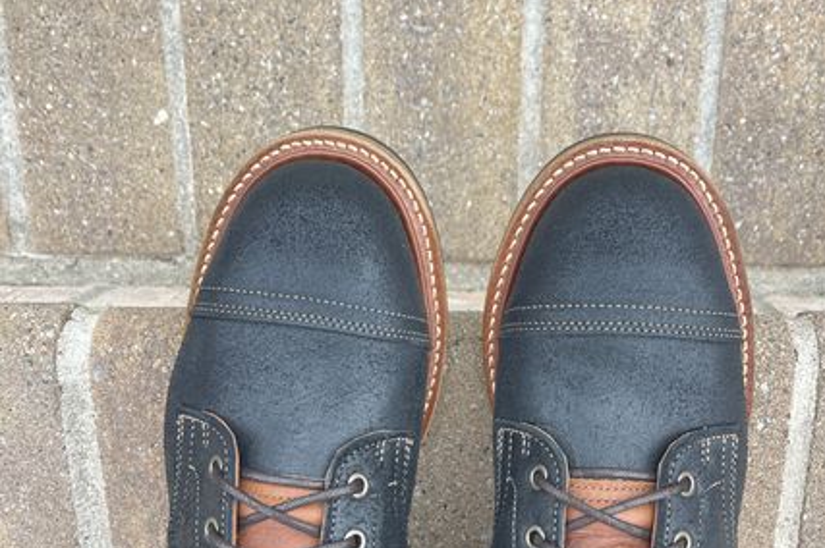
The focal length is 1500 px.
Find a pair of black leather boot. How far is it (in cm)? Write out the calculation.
Position in the image: (553, 361)
Opposite edges: (170, 384), (744, 402)
Size in the image = sqrt((744 - 170)^2 + (402 - 384)^2) = 574 px
Physical size ≈ 25.0 cm
Distance = focal length * physical size / size in the image = 1500 * 25.0 / 574 = 65.3 cm
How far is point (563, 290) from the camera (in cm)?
66.2
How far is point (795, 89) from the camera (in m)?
0.664
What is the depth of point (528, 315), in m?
0.663
